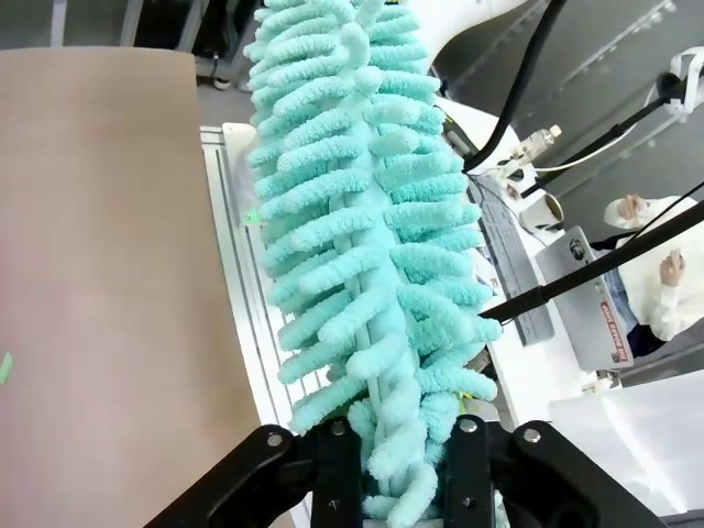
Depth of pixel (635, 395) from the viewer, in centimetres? About 46.5 centimetres from the camera.
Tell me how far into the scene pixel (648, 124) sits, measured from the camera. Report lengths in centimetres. About 152.3 centimetres from the camera.
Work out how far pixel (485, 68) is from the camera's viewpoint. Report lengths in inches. Close to 87.5 inches.
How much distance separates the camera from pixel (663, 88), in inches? I'd estimate 30.3 inches.
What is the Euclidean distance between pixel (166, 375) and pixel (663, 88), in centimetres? Straight line: 128.7 centimetres.
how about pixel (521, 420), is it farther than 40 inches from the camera No
